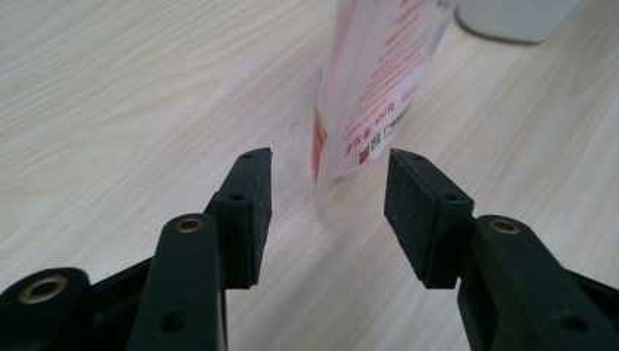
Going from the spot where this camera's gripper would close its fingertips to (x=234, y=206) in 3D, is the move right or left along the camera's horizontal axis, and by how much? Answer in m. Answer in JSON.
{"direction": "left", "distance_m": 0.028}

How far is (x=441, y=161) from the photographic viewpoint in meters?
0.179

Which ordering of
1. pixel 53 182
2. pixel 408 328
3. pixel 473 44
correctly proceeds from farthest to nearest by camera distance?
pixel 473 44 → pixel 53 182 → pixel 408 328

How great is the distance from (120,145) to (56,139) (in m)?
0.035

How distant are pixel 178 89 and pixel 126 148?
48 mm

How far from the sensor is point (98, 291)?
0.203 ft

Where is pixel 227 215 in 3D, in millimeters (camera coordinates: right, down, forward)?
(-20, 10, 78)

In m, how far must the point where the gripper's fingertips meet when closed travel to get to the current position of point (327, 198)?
0.050

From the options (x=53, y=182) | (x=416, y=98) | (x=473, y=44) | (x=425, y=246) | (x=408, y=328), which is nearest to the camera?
(x=425, y=246)

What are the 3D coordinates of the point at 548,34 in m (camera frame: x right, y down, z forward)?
(0.170, -0.100, 0.223)

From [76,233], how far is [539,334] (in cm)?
17.5

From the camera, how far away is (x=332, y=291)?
14.1 cm

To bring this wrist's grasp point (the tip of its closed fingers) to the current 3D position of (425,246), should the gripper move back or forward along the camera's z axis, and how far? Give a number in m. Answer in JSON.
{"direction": "back", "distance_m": 0.032}

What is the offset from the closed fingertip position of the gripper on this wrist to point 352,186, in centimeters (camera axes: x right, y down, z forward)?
(1.3, -0.2, 5.4)

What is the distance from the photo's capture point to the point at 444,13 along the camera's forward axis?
0.423 ft

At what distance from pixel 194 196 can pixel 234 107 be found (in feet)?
0.198

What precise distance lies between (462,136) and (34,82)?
0.850 ft

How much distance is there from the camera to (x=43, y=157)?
0.165m

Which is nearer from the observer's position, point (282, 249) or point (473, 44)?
point (282, 249)

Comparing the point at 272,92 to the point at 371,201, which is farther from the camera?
the point at 272,92

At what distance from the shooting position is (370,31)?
85mm

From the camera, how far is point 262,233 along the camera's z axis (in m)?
0.092

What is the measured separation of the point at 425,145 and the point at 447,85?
54 millimetres

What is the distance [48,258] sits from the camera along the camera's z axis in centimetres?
14.1

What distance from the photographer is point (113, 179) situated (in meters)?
0.161

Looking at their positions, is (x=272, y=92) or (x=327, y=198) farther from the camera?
(x=272, y=92)

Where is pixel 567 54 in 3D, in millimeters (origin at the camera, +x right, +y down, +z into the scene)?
(189, -89, 231)
